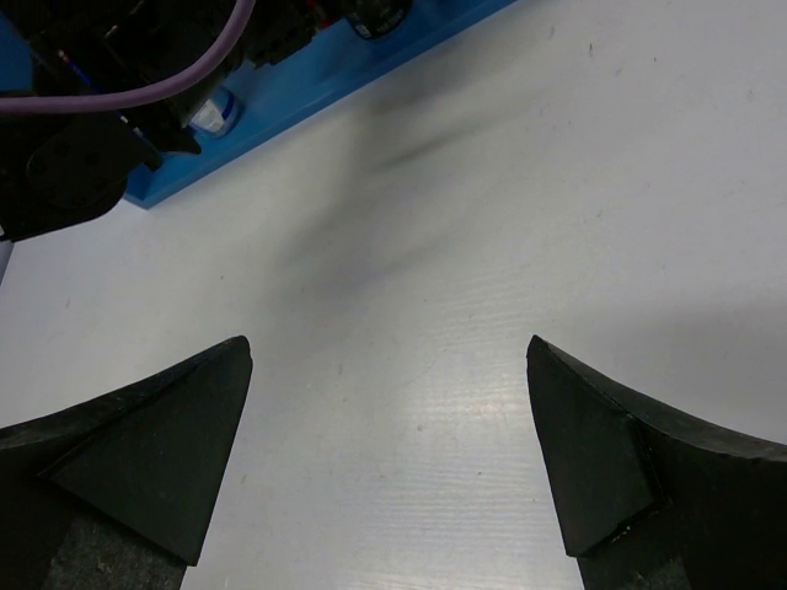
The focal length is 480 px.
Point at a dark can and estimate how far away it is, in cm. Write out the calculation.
Location: (373, 25)
Endpoints: (348, 19), (402, 19)
Apparent size = 402 - 348 = 54 px
Actual size ~ 4.4 cm
Distance = focal length * actual size / apparent size = 480 * 4.4 / 54 = 39.1 cm
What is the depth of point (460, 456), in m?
0.268
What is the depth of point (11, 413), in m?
0.556
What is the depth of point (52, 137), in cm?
22.9
